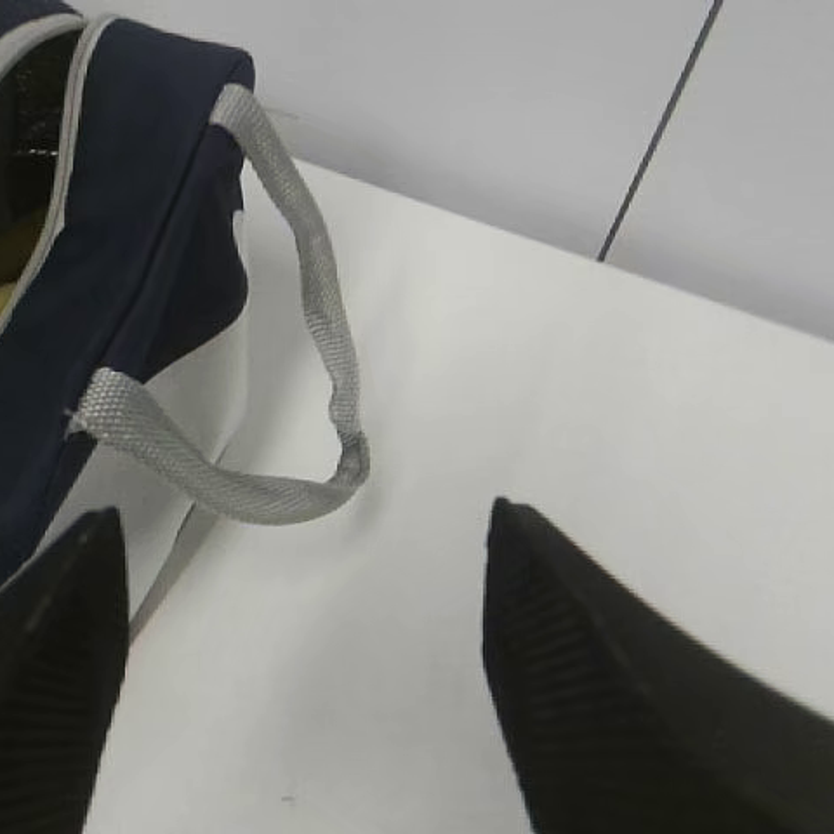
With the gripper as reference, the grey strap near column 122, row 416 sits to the left.
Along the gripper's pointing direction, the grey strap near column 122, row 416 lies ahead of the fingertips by ten centimetres.
